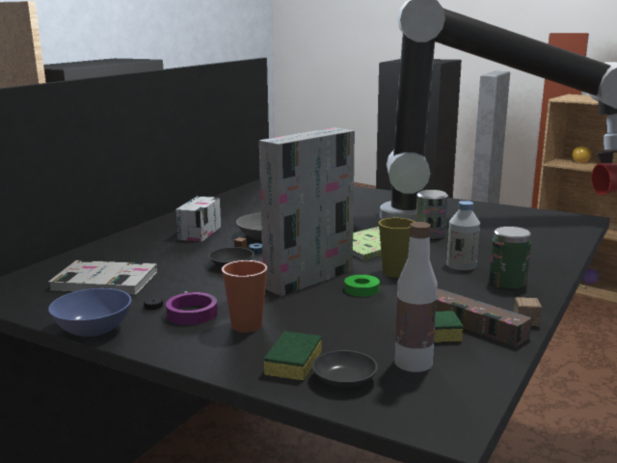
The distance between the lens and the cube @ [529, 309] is 122 cm.
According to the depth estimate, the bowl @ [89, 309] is 127 cm from the camera.
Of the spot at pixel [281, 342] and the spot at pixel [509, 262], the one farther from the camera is the spot at pixel [509, 262].
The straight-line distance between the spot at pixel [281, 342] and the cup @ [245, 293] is 12 cm.
